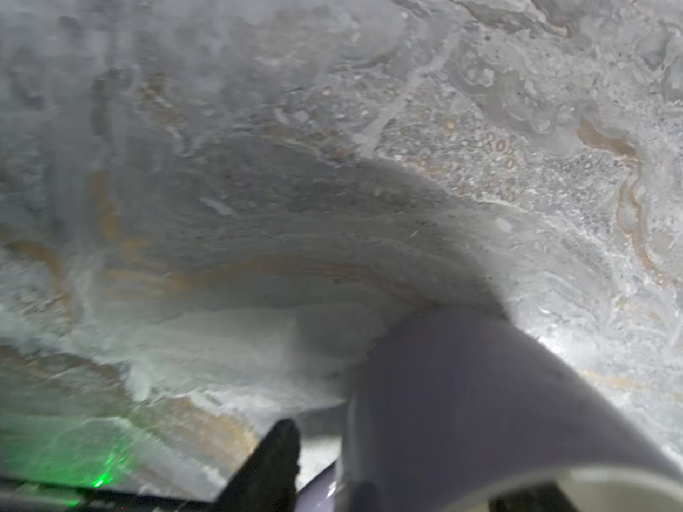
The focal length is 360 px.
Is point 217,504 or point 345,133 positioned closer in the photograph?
point 217,504

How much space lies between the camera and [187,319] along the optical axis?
150 millimetres

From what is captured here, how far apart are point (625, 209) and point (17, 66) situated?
0.734ft

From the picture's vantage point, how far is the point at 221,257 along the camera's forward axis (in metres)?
0.144

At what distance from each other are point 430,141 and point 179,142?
89 millimetres

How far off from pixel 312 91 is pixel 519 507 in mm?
125

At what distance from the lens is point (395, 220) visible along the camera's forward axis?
137 millimetres

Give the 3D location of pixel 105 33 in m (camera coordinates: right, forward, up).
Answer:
(-0.077, 0.130, 0.070)

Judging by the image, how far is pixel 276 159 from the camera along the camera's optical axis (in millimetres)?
135

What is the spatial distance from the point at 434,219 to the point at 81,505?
7.01 inches

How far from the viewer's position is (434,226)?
13.6 centimetres

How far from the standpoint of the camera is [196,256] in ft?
0.474

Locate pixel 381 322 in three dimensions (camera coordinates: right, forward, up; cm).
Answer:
(1.7, 14.6, -2.4)

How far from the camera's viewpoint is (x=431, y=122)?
5.05 inches

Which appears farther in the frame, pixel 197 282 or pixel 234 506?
pixel 197 282

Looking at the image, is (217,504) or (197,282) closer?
(217,504)

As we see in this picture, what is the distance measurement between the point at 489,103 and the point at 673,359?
0.434 feet

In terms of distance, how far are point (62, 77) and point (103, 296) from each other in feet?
0.236

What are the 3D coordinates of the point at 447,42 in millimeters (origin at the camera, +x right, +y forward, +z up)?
(38, 122, 71)

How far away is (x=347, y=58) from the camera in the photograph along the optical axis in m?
0.126

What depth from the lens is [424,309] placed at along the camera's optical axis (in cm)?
14.4
